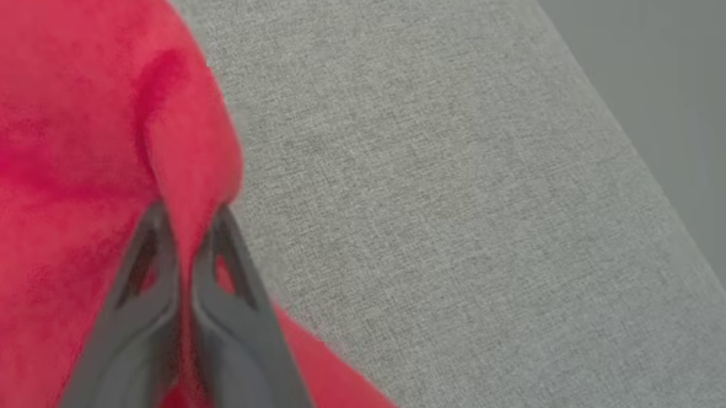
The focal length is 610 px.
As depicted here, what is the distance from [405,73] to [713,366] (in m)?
0.15

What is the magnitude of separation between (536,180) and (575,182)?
17 millimetres

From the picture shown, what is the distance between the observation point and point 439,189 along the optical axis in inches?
9.10

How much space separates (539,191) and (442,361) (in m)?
0.08

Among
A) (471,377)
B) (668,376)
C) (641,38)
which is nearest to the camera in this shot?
(471,377)

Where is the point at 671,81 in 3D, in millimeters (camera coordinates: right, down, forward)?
(338, -140, 763)

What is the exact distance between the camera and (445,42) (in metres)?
0.26

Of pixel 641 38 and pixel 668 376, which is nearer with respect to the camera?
pixel 668 376

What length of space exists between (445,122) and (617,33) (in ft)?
2.01

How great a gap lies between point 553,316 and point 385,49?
11.5 cm

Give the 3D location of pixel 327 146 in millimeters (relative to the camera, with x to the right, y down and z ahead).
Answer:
(-13, -21, 222)

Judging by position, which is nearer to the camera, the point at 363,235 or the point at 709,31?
the point at 363,235

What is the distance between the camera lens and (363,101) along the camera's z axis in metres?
0.23

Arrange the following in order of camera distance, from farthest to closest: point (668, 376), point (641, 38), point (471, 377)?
point (641, 38)
point (668, 376)
point (471, 377)

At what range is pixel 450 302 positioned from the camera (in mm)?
217

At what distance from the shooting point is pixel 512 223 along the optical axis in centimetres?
23.6

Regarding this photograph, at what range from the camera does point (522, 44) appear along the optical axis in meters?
0.28

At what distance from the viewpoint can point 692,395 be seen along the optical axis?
0.24 meters

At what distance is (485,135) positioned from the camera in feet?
0.81

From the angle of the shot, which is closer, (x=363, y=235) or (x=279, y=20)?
(x=363, y=235)

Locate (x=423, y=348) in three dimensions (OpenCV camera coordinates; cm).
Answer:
(1.8, 4.6, 20.8)

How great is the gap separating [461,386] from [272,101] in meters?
0.12

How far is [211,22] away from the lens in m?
0.23
